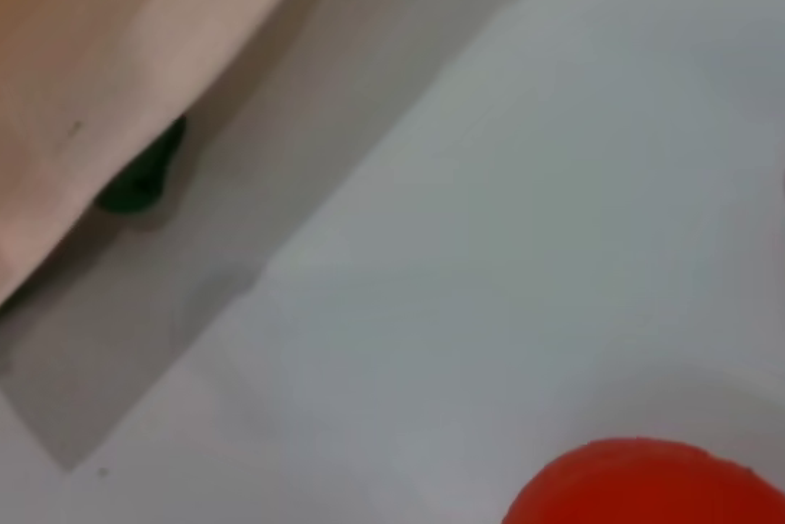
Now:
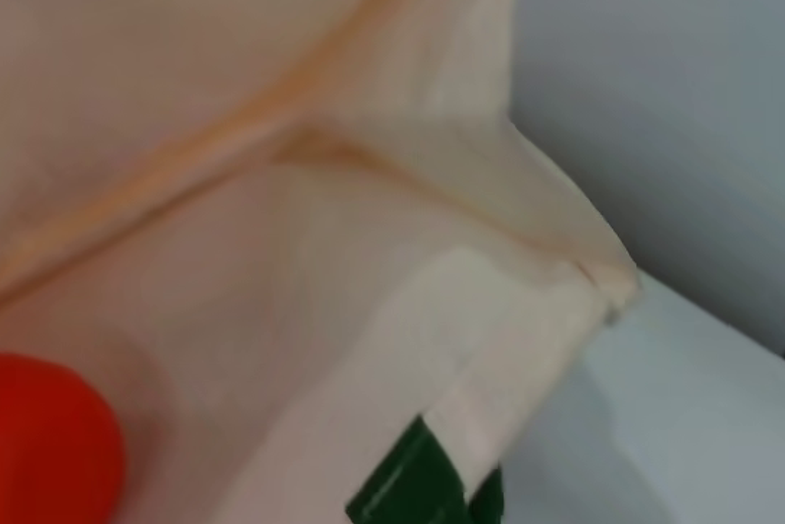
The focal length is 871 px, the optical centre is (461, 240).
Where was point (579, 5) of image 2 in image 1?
out of view
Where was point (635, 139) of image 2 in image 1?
out of view
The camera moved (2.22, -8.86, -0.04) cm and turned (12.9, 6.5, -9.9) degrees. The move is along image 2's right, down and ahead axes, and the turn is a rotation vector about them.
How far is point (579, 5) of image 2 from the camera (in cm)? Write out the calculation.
Same point in image 1: out of view, so can't triangulate
Depth ≈ 36.3 cm
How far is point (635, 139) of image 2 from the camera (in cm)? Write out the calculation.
Same point in image 1: out of view, so can't triangulate
Depth ≈ 38.5 cm
